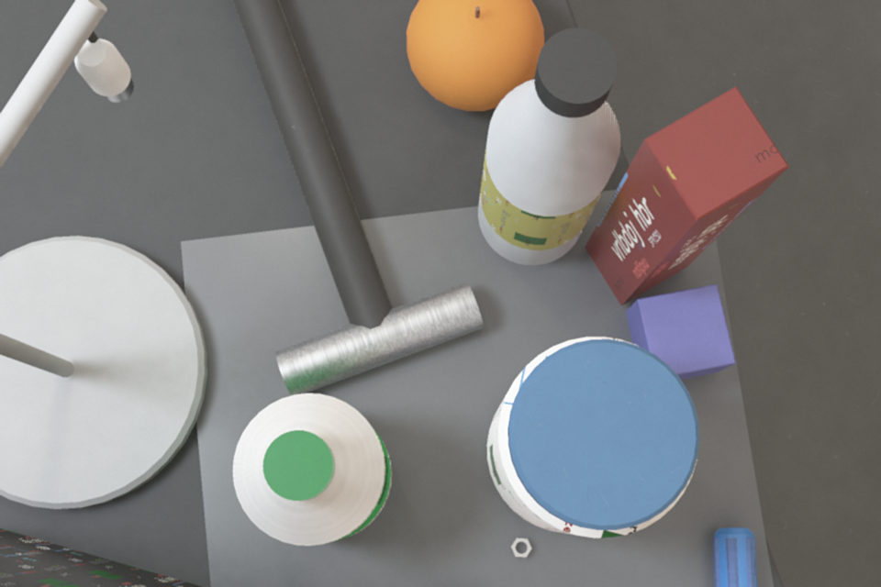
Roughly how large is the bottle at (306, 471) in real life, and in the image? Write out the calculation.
True span ≈ 7.0 cm
Edges: (241, 504), (378, 436)
Span in the image = √((378 − 241)² + (504 − 436)²) = 153 px
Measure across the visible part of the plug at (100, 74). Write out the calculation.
True span ≈ 1.5 cm
Edges: (89, 84), (121, 58)
Span in the image = √((121 − 89)² + (84 − 58)²) = 41 px
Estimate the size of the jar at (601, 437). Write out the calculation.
True span ≈ 9.2 cm
Edges: (493, 419), (697, 454)
Span in the image = √((697 − 493)² + (454 − 419)²) = 207 px
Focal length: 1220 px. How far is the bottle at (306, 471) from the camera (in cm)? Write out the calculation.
Distance from the camera = focal length × true span / span in the image = 1220 × 7.0 / 153 = 55.8 cm
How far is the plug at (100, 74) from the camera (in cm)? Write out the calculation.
Distance from the camera = focal length × true span / span in the image = 1220 × 1.5 / 41 = 44.6 cm
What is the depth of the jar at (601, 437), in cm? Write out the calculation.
Distance from the camera = focal length × true span / span in the image = 1220 × 9.2 / 207 = 54.2 cm
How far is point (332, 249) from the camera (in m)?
0.659
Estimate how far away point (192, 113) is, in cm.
69.8
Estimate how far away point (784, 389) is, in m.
1.546
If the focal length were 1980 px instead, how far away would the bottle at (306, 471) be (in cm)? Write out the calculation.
Distance from the camera = focal length × true span / span in the image = 1980 × 7.0 / 153 = 90.6 cm
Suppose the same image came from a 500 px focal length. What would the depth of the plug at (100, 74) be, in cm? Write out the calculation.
Distance from the camera = focal length × true span / span in the image = 500 × 1.5 / 41 = 18.3 cm
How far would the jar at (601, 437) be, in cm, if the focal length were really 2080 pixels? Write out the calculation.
Distance from the camera = focal length × true span / span in the image = 2080 × 9.2 / 207 = 92.4 cm
